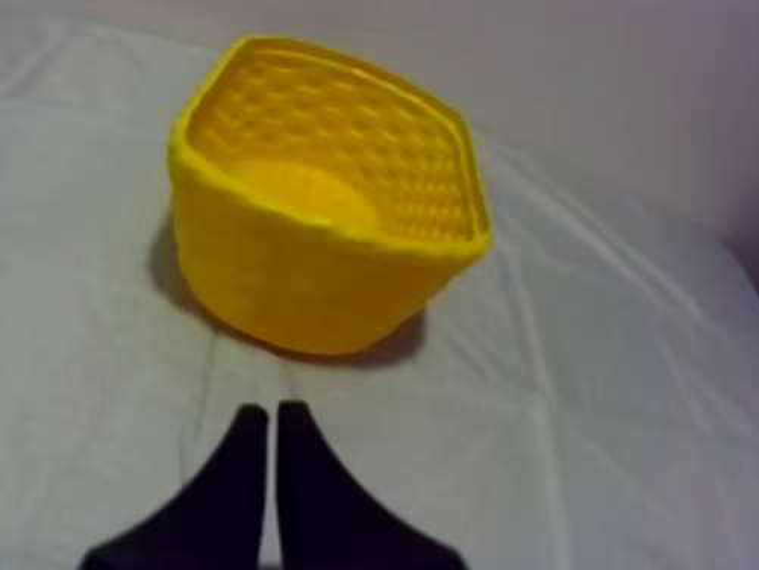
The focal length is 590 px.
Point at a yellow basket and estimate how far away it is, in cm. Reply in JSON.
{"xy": [334, 225], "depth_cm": 26.0}
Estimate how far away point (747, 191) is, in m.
0.662
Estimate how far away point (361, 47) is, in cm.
59.9
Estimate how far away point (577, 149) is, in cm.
65.3
